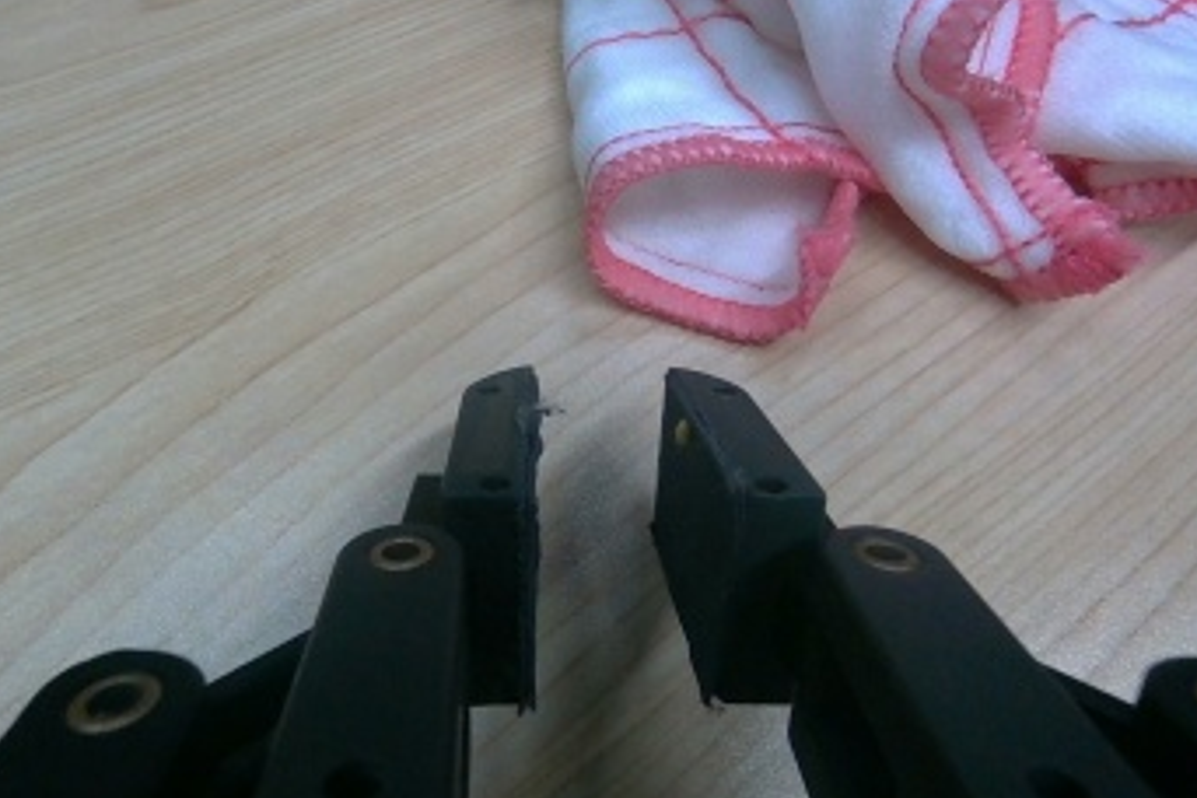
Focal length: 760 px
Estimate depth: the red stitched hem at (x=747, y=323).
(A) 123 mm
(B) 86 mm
A
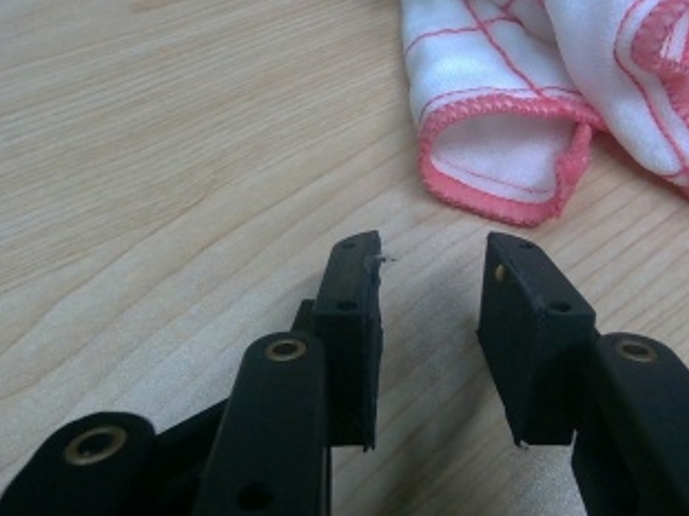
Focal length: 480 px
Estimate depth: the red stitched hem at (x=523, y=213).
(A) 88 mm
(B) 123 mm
B
